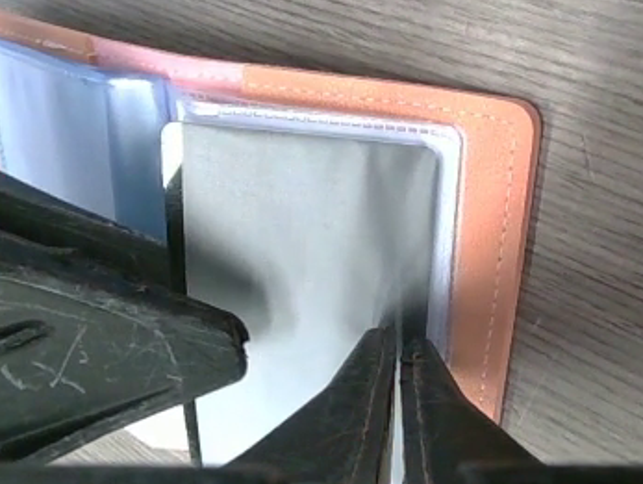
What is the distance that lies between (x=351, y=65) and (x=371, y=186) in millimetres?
24

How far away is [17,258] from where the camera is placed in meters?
0.130

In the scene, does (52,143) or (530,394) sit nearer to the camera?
(530,394)

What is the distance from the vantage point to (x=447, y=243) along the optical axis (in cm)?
13.5

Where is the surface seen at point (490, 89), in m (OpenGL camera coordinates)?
(0.029, 0.026, -0.124)

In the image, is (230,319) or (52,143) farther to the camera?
(52,143)

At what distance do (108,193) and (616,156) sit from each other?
0.401ft

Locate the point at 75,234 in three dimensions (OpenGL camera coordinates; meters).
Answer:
(-0.049, 0.001, -0.152)

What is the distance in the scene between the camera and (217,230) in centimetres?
15.4

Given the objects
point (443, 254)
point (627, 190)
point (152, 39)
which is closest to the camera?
point (627, 190)

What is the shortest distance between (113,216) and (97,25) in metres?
0.047

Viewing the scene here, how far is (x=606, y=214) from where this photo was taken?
0.117m

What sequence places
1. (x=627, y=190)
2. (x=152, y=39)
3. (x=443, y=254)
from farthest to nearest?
(x=152, y=39) → (x=443, y=254) → (x=627, y=190)

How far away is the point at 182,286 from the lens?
0.162 m

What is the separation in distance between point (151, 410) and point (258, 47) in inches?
3.01

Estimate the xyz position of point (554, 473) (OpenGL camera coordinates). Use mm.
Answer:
(11, -11, -33)

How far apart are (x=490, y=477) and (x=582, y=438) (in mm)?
107

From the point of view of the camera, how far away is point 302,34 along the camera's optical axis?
14.7 centimetres

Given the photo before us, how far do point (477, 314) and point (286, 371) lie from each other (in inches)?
1.88

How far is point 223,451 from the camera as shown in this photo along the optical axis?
18.1 centimetres

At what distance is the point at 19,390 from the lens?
0.137 meters

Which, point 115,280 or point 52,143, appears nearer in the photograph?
point 115,280

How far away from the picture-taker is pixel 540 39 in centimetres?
11.6
